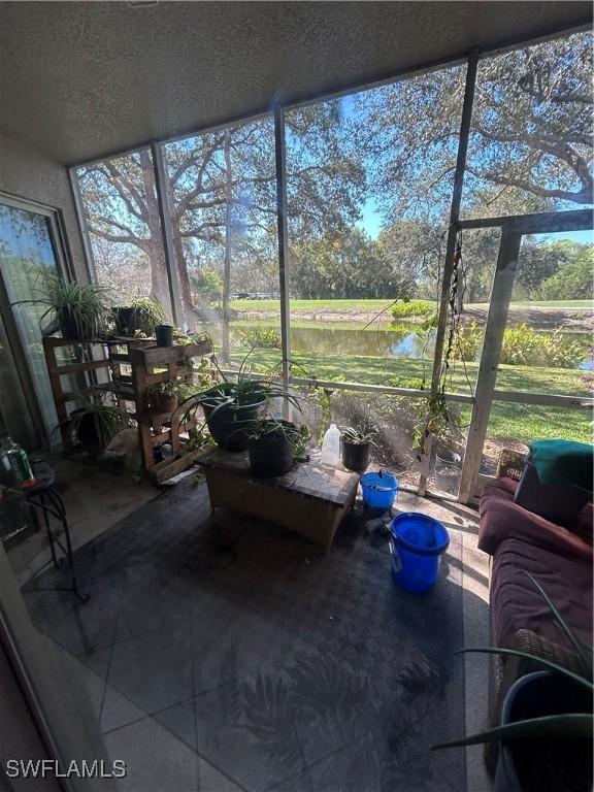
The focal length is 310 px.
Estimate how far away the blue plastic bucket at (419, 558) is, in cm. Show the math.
Edge pixels: (419, 512), (419, 593)
Actual size ~ 37.2 cm
Size in pixels = 593 - 512 = 81 px
Distance from the camera = focal length * actual size / size in pixels = 310 * 37.2 / 81 = 142.4 cm
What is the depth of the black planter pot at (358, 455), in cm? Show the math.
Edge pixels: (360, 441), (360, 474)
Actual size ~ 21.3 cm
Size in pixels = 474 - 441 = 33 px
Distance from the camera = focal length * actual size / size in pixels = 310 * 21.3 / 33 = 200.1 cm
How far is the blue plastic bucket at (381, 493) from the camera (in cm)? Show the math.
Edge pixels: (381, 470), (381, 511)
Actual size ~ 24.4 cm
Size in pixels = 511 - 470 = 41 px
Distance from the camera = focal length * actual size / size in pixels = 310 * 24.4 / 41 = 184.5 cm
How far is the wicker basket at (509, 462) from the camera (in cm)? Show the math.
Edge pixels: (514, 449), (508, 478)
Actual size ~ 15.5 cm
Size in pixels = sqrt((514 - 508)**2 + (478 - 449)**2) = 30 px
Distance from the camera = focal length * actual size / size in pixels = 310 * 15.5 / 30 = 160.2 cm
